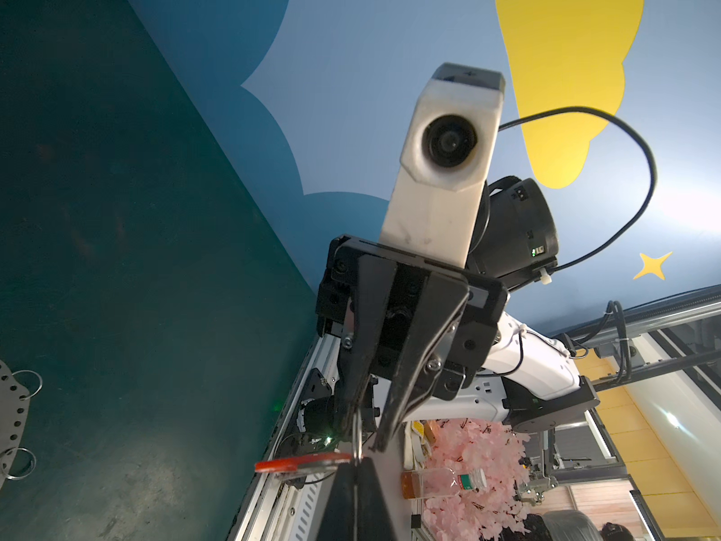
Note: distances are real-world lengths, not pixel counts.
<question>Report the point-to-point distance between the point at x=50, y=224 and the point at x=195, y=412.</question>
<answer>23.8 cm</answer>
<question>Work out how far the point at x=195, y=412 is from the camera's viewpoint.</question>
<answer>35.3 cm</answer>
<question>Let me check the distance from the point at x=268, y=42 to the point at x=562, y=69.</question>
<answer>48.0 cm</answer>
<question>depth of the point at x=41, y=241</question>
<answer>28.7 cm</answer>
<question>Which has the larger distance to the camera, the point at x=207, y=169 or the point at x=394, y=268?</question>
<answer>the point at x=207, y=169</answer>
<question>Does the gap between the lens and the point at x=268, y=42 exceed 40 cm?</question>
<answer>yes</answer>
<question>Work out which of the point at x=50, y=224 and the point at x=562, y=69 is closer to the camera.</question>
<answer>the point at x=50, y=224</answer>
